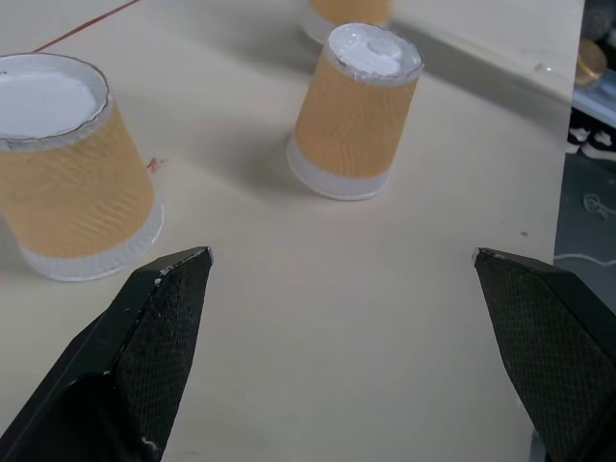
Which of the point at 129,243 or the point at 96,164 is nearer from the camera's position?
the point at 96,164

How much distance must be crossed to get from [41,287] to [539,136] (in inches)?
15.30

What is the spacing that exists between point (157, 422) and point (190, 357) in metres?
0.017

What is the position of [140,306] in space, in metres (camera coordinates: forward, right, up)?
(0.065, -0.029, -0.013)

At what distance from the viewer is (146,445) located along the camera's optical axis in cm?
6.4

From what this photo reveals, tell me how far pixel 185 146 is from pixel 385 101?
0.133m

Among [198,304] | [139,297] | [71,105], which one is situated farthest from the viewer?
[71,105]

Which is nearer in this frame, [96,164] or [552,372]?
[552,372]

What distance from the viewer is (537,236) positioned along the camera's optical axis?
26.7 centimetres

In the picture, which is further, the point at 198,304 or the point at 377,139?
the point at 377,139

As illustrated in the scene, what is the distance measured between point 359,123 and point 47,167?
0.148 m

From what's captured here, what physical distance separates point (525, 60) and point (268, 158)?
337 mm

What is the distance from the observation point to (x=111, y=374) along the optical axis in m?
0.055

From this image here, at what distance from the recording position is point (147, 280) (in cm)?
7.1

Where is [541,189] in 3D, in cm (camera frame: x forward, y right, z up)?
(29.7, 18.4, 3.4)

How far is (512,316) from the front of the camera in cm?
8.4

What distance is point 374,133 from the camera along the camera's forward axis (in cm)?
21.8

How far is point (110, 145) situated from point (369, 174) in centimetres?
14.9

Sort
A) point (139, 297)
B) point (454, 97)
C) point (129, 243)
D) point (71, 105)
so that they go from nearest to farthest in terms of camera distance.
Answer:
point (139, 297)
point (71, 105)
point (129, 243)
point (454, 97)

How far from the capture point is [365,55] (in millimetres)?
206

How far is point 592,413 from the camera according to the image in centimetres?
6.1

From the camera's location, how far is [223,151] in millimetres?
257

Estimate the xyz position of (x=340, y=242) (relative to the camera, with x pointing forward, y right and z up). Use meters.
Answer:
(0.234, 0.020, -0.006)
